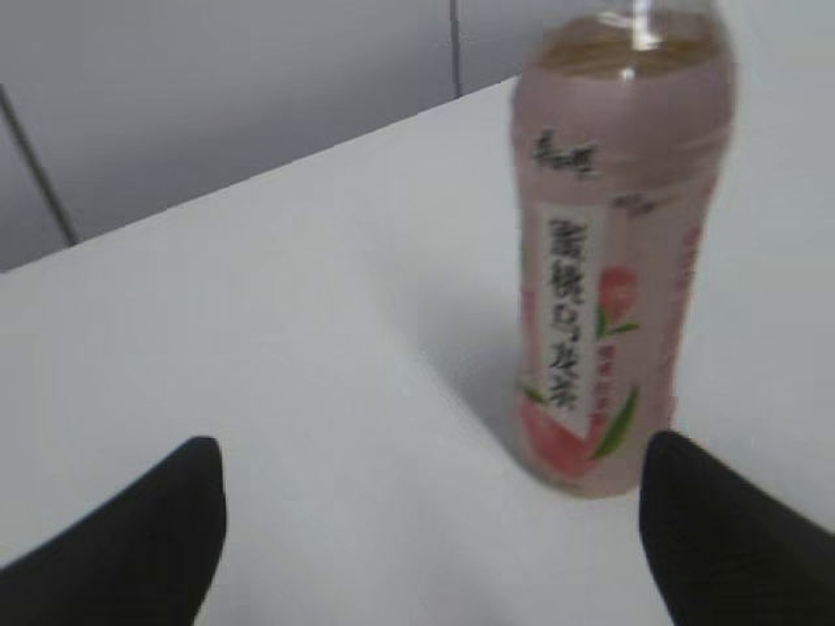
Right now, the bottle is 7 cm from the gripper tips.
